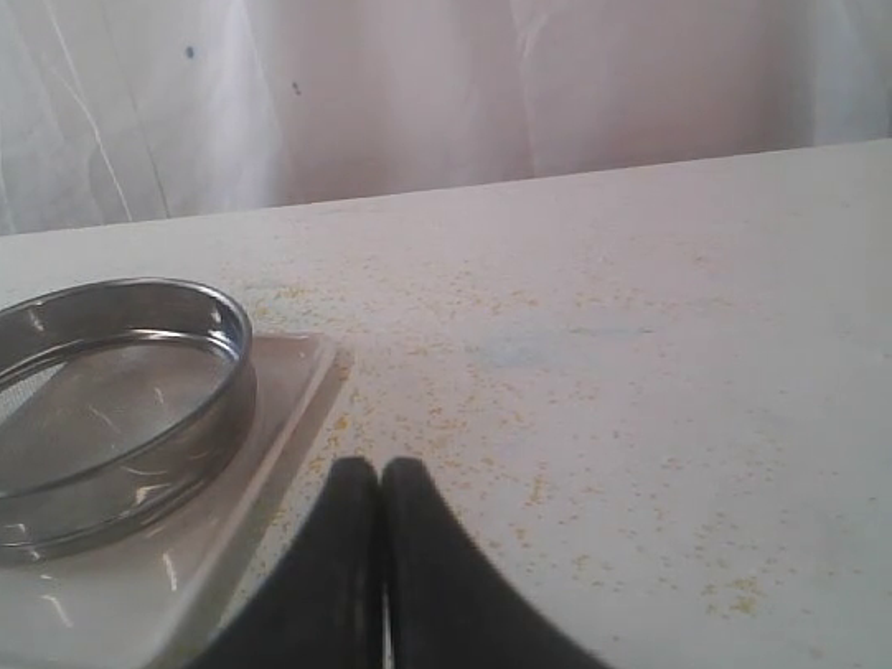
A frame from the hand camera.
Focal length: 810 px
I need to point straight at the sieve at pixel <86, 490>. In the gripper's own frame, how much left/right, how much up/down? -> 12.3 cm to the left and 13.2 cm down
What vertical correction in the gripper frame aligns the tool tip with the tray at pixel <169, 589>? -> 17.0 cm down
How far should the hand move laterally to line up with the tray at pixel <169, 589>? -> 8.5 cm to the left
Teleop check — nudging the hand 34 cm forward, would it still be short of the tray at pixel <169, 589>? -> No
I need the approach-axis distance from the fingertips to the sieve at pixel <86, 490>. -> 21.7 cm
